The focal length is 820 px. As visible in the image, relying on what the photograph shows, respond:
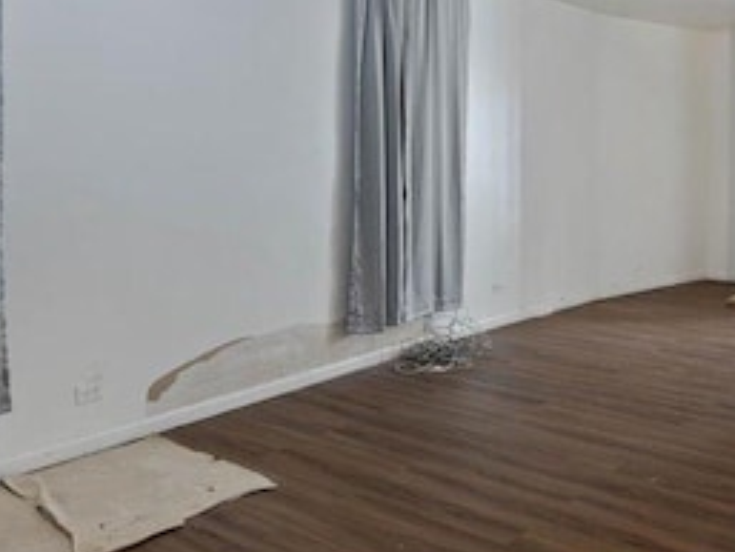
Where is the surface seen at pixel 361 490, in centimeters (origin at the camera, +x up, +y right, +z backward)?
(-80, -1, -335)

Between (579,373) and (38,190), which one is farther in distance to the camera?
(579,373)

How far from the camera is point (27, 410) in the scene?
3.52 m

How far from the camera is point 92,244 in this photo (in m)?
3.62

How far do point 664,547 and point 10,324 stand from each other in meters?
2.55

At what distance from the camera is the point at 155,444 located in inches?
150

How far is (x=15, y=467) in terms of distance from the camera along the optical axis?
3.50 m

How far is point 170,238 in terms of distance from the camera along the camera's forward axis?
3.89 meters

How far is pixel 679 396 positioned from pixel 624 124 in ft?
11.6

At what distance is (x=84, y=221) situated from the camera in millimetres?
3574

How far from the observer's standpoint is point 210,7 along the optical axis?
3.89m

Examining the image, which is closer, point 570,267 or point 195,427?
point 195,427

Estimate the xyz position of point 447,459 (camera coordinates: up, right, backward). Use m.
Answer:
(-0.75, 0.36, -3.64)

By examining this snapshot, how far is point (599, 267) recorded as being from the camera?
7.14 m

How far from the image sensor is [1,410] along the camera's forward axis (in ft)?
11.1

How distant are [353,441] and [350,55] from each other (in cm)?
212

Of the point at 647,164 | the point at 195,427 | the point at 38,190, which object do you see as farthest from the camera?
the point at 647,164

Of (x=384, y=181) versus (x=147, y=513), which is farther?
(x=384, y=181)

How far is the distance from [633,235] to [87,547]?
584 centimetres

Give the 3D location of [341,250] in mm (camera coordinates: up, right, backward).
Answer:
(170, -134, -4786)

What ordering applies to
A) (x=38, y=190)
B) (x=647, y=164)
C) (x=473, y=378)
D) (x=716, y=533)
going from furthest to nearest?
(x=647, y=164) > (x=473, y=378) > (x=38, y=190) > (x=716, y=533)

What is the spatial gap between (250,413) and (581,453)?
1625 millimetres

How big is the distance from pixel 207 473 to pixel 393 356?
1.89 metres
